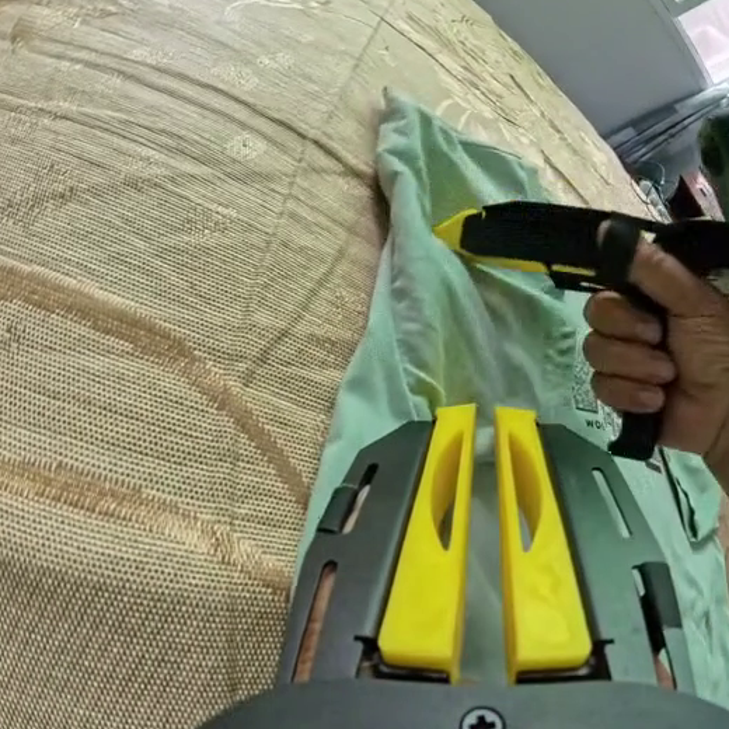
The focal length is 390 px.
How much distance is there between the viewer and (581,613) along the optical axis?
5.3 cm

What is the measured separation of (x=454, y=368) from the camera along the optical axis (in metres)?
0.194

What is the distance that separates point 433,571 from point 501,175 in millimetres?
366

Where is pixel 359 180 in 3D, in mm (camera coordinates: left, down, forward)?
(7, -107, 223)

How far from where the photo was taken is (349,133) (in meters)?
0.237

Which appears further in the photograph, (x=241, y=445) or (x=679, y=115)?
(x=679, y=115)

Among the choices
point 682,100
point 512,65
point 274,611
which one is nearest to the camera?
point 274,611

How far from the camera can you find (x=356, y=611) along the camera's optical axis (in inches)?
2.53

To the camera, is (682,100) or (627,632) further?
(682,100)

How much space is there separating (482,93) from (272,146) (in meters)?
0.403

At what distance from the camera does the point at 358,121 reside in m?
0.248

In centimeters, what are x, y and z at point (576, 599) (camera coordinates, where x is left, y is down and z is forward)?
(-3.7, 4.3, 5.6)

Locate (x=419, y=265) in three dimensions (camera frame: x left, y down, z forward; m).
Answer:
(-0.026, -0.050, 0.197)

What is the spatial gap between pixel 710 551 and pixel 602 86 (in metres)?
2.193

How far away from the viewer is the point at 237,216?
0.549 feet

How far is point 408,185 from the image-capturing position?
21.5 cm

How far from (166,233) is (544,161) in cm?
50.4

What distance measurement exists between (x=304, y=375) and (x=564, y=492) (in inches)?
4.15

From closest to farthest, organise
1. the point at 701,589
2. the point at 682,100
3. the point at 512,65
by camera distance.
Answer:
the point at 701,589
the point at 512,65
the point at 682,100

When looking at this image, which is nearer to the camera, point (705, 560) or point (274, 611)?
point (274, 611)

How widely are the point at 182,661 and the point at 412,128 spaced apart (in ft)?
0.976

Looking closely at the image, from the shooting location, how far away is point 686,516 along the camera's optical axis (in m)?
0.319

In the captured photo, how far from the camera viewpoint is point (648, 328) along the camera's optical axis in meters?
0.140
